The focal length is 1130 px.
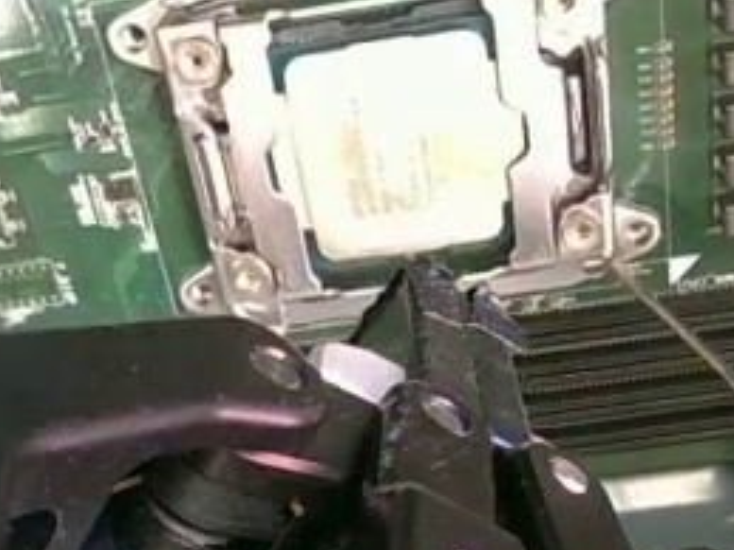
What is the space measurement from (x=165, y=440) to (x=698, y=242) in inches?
6.64

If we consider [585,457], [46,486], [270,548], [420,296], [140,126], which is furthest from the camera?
[585,457]

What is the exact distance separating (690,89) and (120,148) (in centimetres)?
11.4

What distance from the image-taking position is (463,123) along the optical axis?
0.221 m

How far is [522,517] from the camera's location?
115mm

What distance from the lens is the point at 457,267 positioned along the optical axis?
0.779 ft

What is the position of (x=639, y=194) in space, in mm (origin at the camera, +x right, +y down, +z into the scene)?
(56, -16, 235)

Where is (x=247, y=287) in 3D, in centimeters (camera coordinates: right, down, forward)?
(-2.5, 0.3, 23.8)

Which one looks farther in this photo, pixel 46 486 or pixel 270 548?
pixel 270 548

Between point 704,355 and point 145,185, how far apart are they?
0.126m

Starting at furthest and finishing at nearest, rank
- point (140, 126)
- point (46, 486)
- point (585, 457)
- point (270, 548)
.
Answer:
1. point (585, 457)
2. point (140, 126)
3. point (270, 548)
4. point (46, 486)

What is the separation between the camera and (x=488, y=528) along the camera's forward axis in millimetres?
98

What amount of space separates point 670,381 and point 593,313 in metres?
0.026

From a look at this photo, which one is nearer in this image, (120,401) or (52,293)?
(120,401)

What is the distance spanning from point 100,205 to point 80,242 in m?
0.010

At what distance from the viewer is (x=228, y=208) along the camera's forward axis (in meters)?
0.230

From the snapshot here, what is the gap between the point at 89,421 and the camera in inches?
3.51

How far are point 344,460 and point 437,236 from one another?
4.75 inches

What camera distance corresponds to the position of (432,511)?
0.096 meters

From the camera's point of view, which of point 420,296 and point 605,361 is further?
point 605,361

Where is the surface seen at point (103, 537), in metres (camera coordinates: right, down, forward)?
(-0.025, 0.025, 0.104)

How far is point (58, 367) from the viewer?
0.308ft

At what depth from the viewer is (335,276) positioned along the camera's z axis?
237 millimetres
